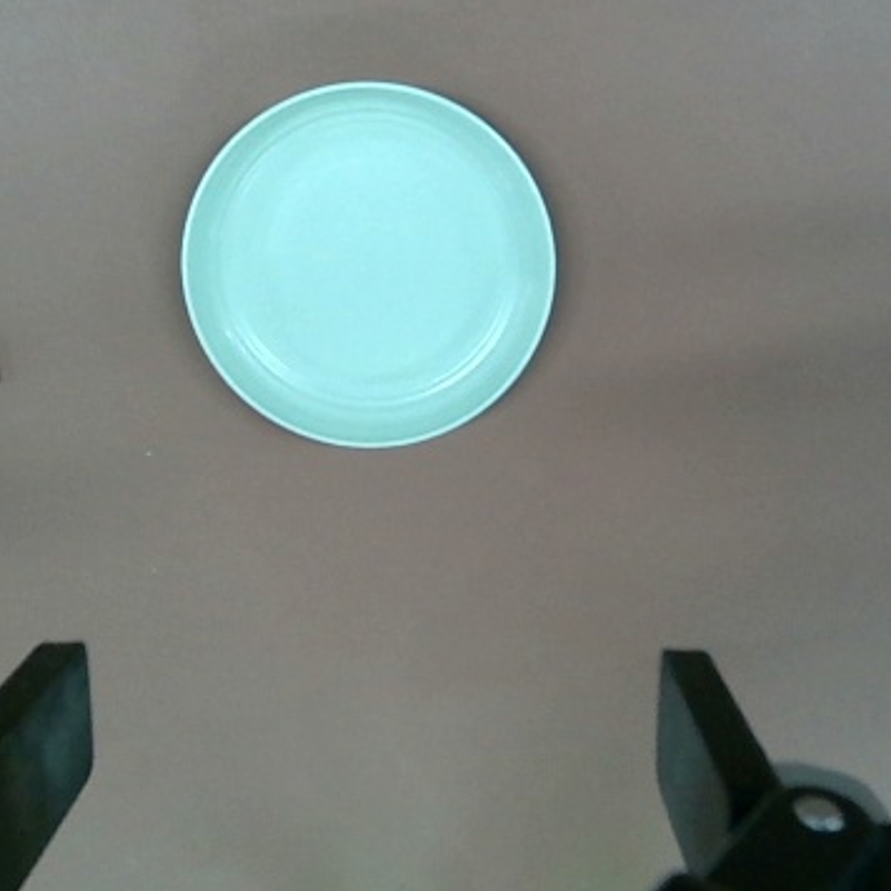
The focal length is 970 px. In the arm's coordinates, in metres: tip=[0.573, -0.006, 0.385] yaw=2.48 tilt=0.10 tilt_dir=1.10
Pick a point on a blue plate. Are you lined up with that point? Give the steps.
Blue plate: at (371, 259)
Going straight down, the gripper lands at: (405, 277)
Error right in the image ≈ -0.019 m
Error up in the image ≈ 0.011 m
Image right, in the arm's axes = (cos(yaw), sin(yaw)) = (cos(2.48), sin(2.48)) = (-0.789, 0.614)
Image up, in the arm's axes = (-sin(yaw), cos(yaw)) = (-0.614, -0.789)
Move = error right × image right + error up × image up = -0.019 × (-0.789, 0.614) + 0.011 × (-0.614, -0.789) = (0.008, -0.020) m
New position = tip + move = (0.573, -0.006) + (0.008, -0.020) = (0.581, -0.026) m
Length of the move = √(0.008² + (-0.020)²) = 0.022 m
Lined up (within 0.02 m)? 0.022 ≥ 0.02, so no
